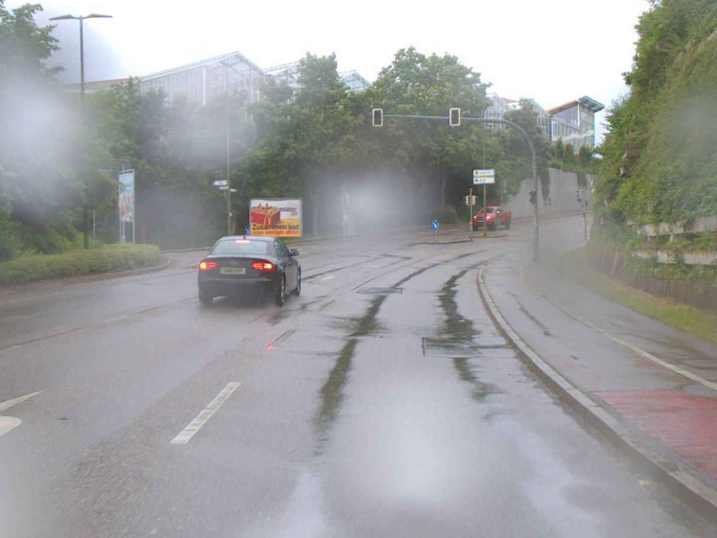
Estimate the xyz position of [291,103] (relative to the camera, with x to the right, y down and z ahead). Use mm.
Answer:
(-4906, -11512, 69854)

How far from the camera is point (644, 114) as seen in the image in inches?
1254

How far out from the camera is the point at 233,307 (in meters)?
19.3

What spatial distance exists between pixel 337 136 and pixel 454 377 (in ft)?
200

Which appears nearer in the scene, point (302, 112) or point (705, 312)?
point (705, 312)

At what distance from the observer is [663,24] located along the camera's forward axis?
34.0 metres

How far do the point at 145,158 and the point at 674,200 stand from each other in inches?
2031

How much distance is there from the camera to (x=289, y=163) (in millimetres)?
68932

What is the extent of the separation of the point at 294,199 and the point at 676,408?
61.7 meters

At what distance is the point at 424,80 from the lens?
7864cm

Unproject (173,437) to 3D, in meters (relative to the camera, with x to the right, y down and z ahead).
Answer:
(-1.38, 1.20, 7.23)

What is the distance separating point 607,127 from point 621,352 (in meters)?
26.6

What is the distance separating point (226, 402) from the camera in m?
8.74

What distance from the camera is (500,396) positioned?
30.9ft

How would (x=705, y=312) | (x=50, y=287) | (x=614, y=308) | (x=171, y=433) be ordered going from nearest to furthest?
1. (x=171, y=433)
2. (x=705, y=312)
3. (x=614, y=308)
4. (x=50, y=287)

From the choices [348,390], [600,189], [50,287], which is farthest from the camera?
[600,189]

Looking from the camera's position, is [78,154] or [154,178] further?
[154,178]

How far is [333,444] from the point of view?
7135 millimetres

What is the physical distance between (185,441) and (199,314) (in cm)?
1154

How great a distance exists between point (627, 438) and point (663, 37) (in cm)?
2965

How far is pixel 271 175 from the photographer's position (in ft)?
227

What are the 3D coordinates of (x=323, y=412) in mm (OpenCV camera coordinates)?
(-302, 1181, 8372)
